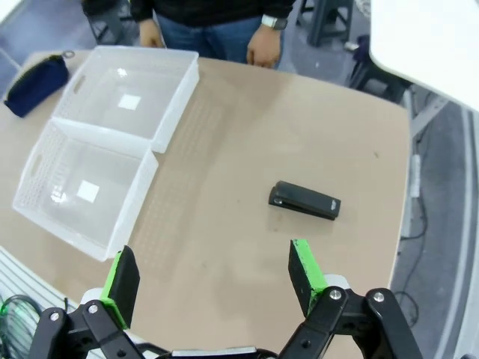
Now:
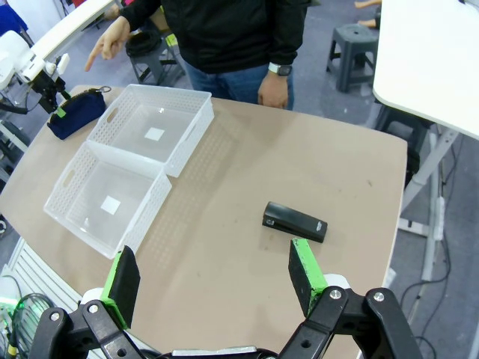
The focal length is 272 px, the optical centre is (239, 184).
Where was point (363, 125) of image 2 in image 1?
[339, 81]
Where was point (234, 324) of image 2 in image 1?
[250, 315]
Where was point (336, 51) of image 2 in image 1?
[308, 4]
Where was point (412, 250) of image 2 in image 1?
hidden
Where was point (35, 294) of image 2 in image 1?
[17, 296]
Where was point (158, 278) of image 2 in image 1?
[157, 273]
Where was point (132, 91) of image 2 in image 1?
[100, 55]
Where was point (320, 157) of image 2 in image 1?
[323, 125]
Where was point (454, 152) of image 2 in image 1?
hidden
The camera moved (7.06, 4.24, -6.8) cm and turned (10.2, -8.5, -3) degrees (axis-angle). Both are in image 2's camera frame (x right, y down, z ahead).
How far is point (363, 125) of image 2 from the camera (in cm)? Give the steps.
In image 1: (339, 81)
Lens distortion: too large to triangulate
Depth by eye ≈ 165.9 cm
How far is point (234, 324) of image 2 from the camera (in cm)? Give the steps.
In image 1: (250, 315)
Lens distortion: too large to triangulate
Depth by eye ≈ 42.8 cm
